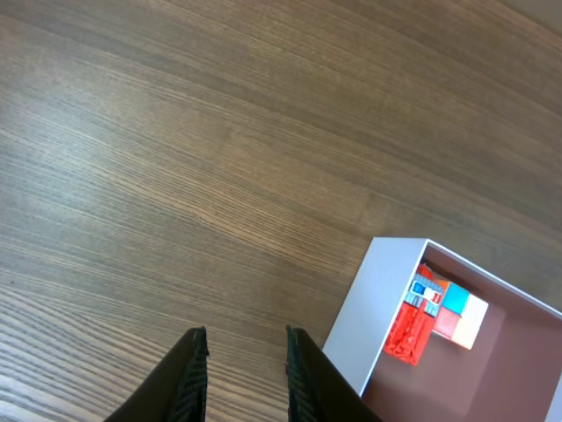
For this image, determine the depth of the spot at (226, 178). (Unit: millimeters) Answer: 379 millimetres
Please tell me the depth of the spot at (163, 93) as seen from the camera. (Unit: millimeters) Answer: 368 millimetres
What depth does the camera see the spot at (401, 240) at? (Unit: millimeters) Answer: 370 millimetres
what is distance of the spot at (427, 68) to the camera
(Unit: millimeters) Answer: 445 millimetres
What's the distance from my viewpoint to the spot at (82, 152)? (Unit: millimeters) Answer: 345 millimetres
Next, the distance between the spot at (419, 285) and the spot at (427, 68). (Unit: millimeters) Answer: 249 millimetres
